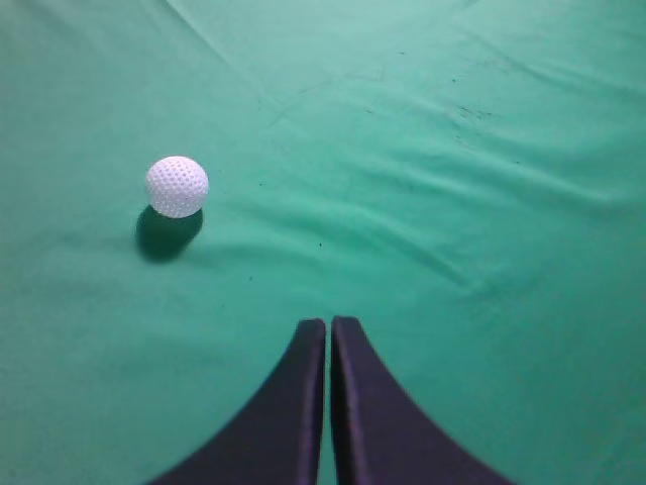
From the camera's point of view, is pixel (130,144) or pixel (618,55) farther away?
pixel (618,55)
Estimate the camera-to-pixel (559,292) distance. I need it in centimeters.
35.1
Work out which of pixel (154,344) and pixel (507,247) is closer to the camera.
pixel (154,344)
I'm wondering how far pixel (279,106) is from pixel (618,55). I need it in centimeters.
34.9
